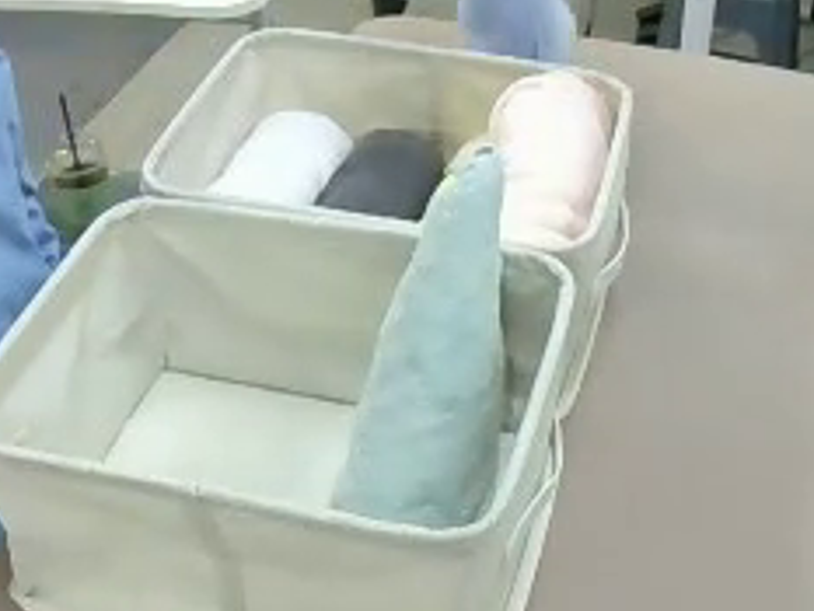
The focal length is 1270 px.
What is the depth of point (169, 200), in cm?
73.2
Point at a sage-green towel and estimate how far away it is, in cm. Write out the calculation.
Pixel: (434, 406)
Opposite edges: (386, 323), (504, 355)
Size in pixels = sqrt((504 - 386)^2 + (355 - 323)^2) = 122 px
Actual size: about 6.5 cm
Distance from the camera = focal length * actual size / size in pixels = 1270 * 6.5 / 122 = 67.7 cm
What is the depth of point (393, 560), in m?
0.563
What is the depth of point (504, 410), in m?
0.683
